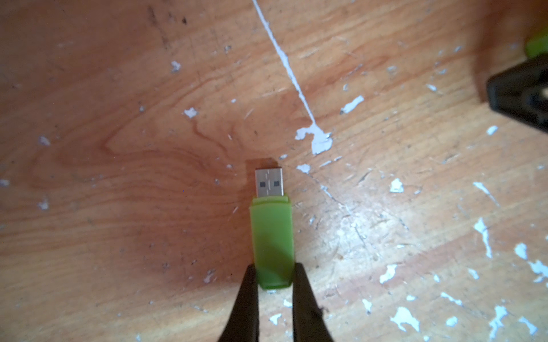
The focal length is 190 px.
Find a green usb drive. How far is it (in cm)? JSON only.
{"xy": [271, 204], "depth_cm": 8.4}
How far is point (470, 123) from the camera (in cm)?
8.6
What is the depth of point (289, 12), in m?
0.075
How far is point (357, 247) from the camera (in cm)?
9.5
